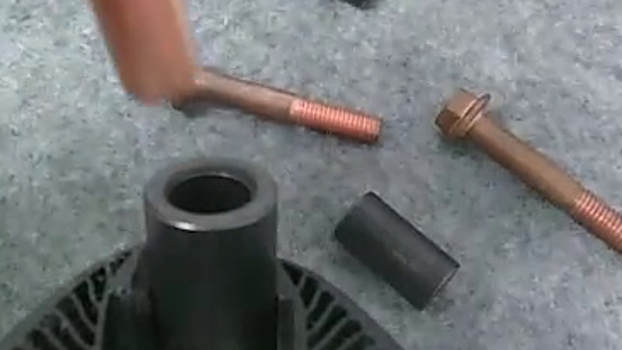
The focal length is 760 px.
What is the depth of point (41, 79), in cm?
26.7
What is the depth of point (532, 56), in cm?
26.2
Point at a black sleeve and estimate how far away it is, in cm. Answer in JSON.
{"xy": [209, 267], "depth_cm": 10.9}
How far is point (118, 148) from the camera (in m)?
0.255
